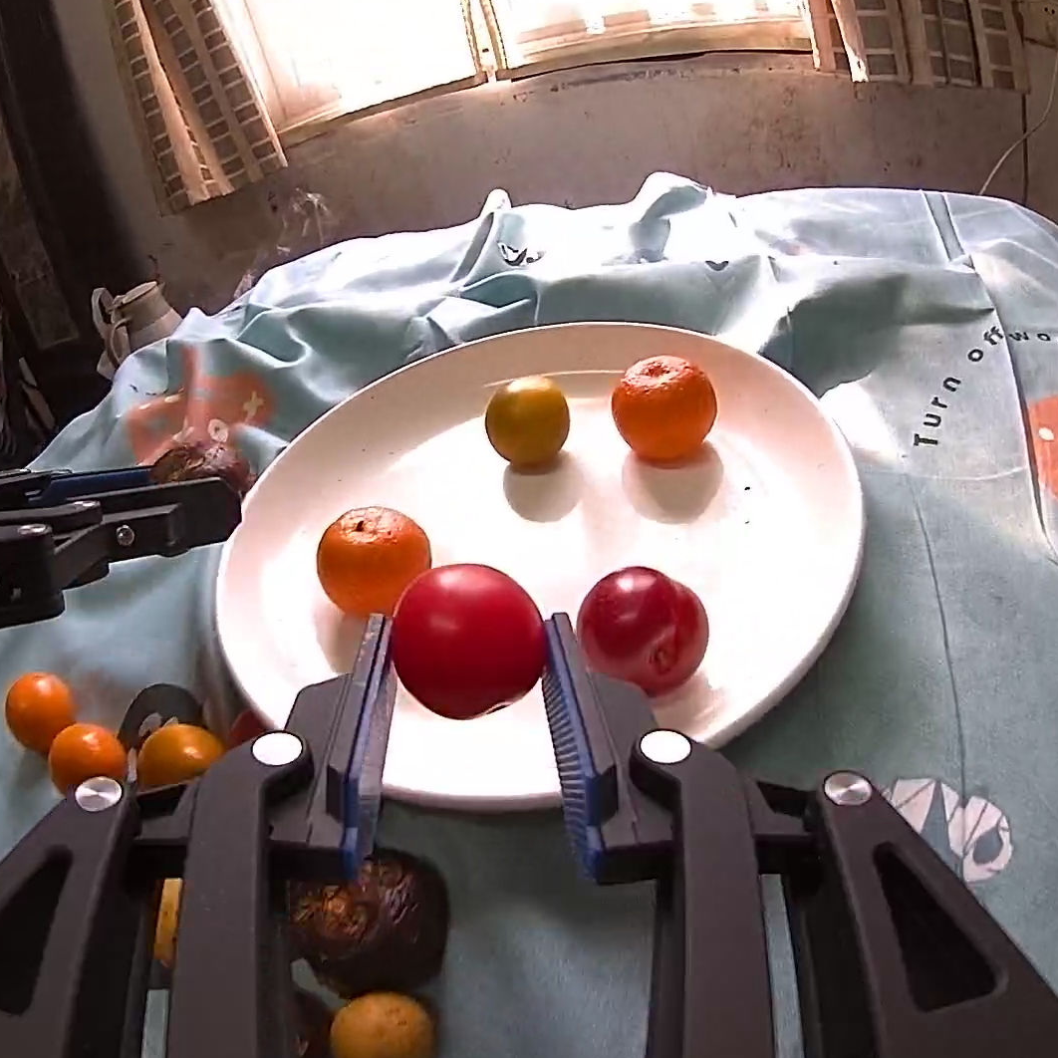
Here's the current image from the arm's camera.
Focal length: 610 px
### With respect to the smooth red fruit at x=470, y=641, is the dark red plum on the right or the left as seen in the photo?
(1) left
(2) right
2

### Is the yellow-green fruit at x=527, y=419 too wide relative to a 5 cm gripper opening?
(1) Yes
(2) No
2

### Which way in the image, up or down, should the robot move the yellow-green fruit at x=527, y=419 to put it at the smooth red fruit at x=470, y=641?
(1) up
(2) down
2

### With respect to the camera, is the smooth red fruit at x=470, y=641 moved farther or closer when it's brought to the yellow-green fruit at x=527, y=419?
(1) farther
(2) closer
1

